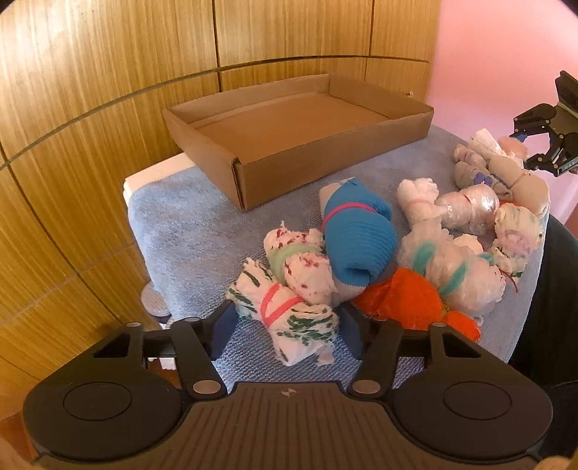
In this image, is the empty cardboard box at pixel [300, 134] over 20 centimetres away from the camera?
Yes.
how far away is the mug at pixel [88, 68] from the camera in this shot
No mug in view.
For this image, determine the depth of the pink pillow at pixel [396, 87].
Not in frame.
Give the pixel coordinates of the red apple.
No red apple in this image.
